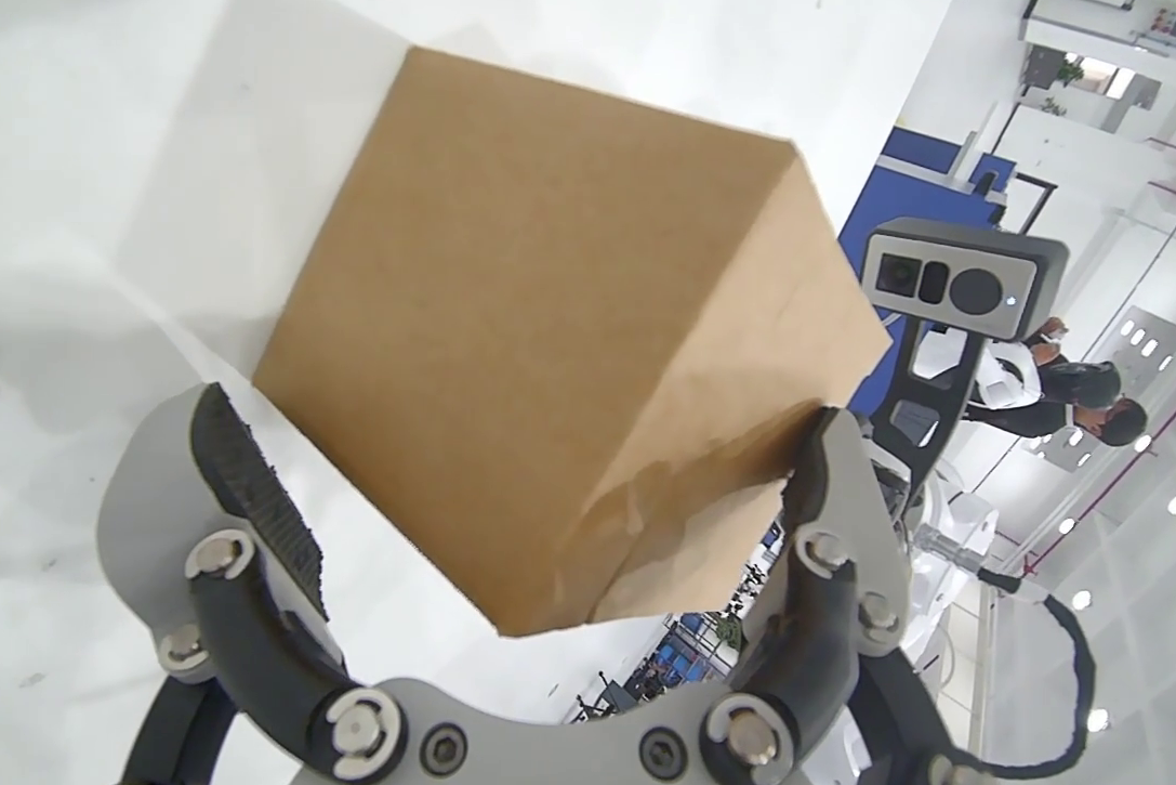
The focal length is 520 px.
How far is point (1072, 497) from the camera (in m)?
5.413
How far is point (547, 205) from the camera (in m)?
0.083
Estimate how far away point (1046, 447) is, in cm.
549.9
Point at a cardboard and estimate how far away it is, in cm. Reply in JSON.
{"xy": [563, 328], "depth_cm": 8.0}
